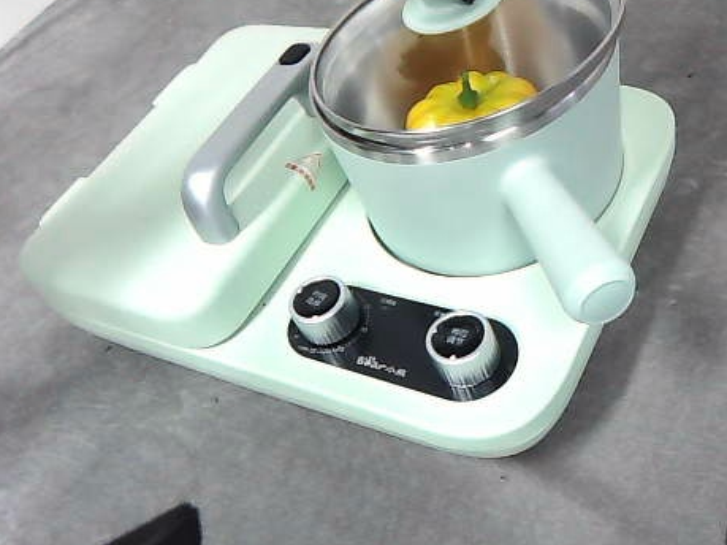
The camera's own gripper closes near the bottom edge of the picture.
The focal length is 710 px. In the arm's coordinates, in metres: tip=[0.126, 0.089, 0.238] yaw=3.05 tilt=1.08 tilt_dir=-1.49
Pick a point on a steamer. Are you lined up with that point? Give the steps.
Steamer: pixel (466, 198)
Where the gripper would land, going straight down: below the picture
Error right in the picture ~ -0.031 m
Error up in the picture ~ 0.215 m
Picture right, in the arm's axes = (cos(yaw), sin(yaw)) = (cos(3.05), sin(3.05)) = (-0.996, 0.091)
Picture up, in the arm's axes = (-sin(yaw), cos(yaw)) = (-0.091, -0.996)
Move = error right * picture right + error up * picture up = -0.031 * (-0.996, 0.091) + 0.215 * (-0.091, -0.996) = (0.011, -0.217) m
New position = tip + move = (0.126, 0.089) + (0.011, -0.217) = (0.137, -0.128) m
Distance to move = sqrt(0.011**2 + (-0.217)**2) = 0.217 m
Lined up (within 0.02 m)? 0.217 >= 0.02, so no
